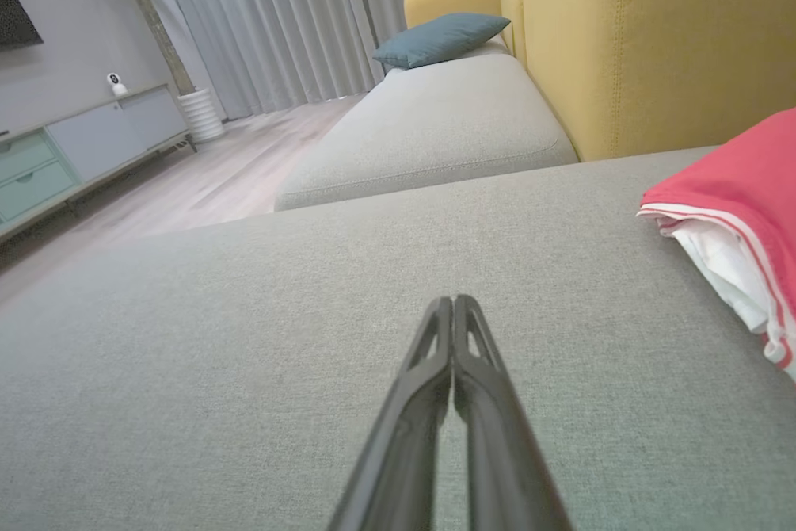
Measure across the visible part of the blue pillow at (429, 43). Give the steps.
Physical span ≈ 54.2 cm
Endpoints: (382, 62), (500, 16)
Span in the image = √((500 - 382)² + (62 - 16)²) = 127 px
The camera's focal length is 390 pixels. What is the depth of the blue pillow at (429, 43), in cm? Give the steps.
Depth = focal length · physical span / span in the image = 390 · 54.2 / 127 = 166.4 cm
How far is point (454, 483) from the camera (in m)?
0.184
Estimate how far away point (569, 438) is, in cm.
18.9
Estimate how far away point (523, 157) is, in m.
0.637
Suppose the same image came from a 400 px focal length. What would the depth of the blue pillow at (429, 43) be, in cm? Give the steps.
Depth = focal length · physical span / span in the image = 400 · 54.2 / 127 = 170.7 cm
